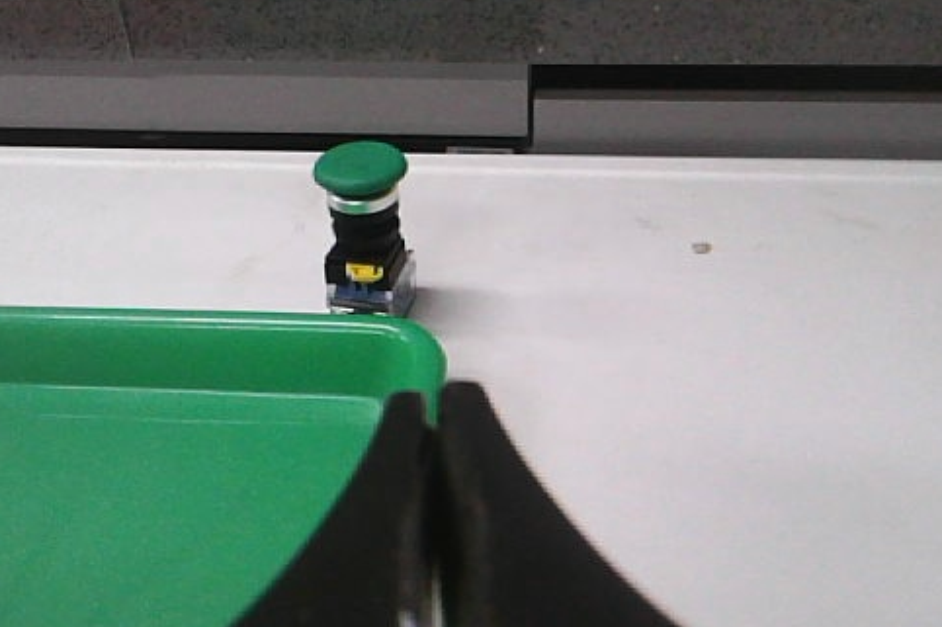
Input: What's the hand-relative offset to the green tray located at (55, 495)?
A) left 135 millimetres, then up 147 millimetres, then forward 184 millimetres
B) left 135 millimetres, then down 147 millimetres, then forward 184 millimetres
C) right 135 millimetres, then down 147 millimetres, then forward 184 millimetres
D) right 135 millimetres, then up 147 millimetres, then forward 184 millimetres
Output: B
